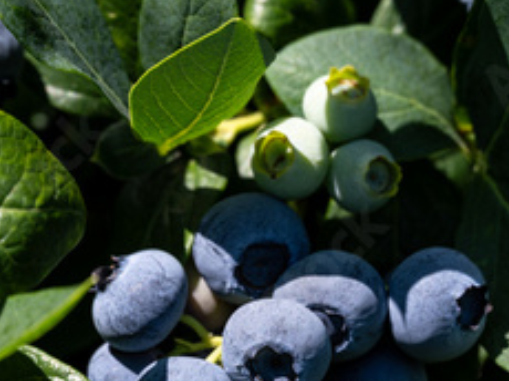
the green unripe berry at [291, 158] physical width: 1 cm
the blueberry cluster at [275, 366] z distance from camera: 22 cm
